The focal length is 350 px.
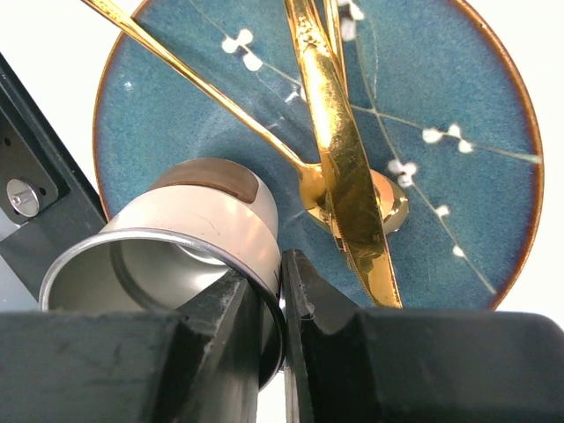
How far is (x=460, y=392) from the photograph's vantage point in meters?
0.028

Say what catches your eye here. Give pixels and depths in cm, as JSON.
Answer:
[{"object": "gold knife", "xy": [339, 149], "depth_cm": 13.1}]

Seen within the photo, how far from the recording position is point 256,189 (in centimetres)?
15.0

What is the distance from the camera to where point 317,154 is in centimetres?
16.2

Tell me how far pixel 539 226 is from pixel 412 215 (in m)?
0.058

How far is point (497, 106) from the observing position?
121 mm

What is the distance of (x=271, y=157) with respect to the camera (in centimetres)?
17.2

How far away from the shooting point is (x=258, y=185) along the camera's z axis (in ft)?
0.514

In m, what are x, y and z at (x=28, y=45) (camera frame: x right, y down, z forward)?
(-0.147, -0.097, 0.196)

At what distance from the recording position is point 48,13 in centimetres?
18.3

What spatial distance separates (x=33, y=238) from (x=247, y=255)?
9.93 inches

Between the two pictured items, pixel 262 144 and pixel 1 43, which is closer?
pixel 262 144

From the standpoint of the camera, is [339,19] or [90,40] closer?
[339,19]

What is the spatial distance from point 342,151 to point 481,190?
6.0 centimetres

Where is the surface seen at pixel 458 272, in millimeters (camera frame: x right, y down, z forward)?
(81, 28, 156)

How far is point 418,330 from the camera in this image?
0.031m

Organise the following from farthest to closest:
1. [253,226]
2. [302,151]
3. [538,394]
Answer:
[302,151] > [253,226] > [538,394]

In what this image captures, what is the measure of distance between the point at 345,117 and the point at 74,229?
0.225 metres
